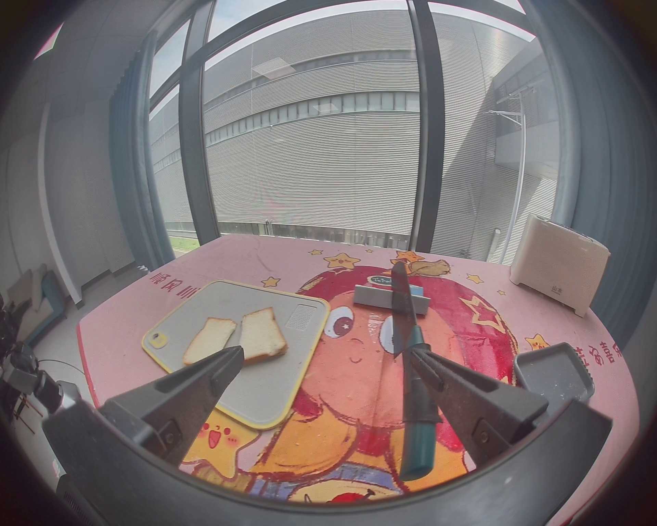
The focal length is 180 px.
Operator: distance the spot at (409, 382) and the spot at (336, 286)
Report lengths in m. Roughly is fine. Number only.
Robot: 0.22
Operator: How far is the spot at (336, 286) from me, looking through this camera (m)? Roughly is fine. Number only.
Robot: 0.33
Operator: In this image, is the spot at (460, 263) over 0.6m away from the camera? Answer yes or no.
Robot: No.
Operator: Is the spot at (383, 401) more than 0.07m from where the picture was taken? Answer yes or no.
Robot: Yes.
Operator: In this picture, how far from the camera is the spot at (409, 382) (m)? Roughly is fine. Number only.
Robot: 0.12
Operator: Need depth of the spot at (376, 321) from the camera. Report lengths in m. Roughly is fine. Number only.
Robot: 0.24
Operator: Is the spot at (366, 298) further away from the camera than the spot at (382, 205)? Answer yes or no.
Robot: No.
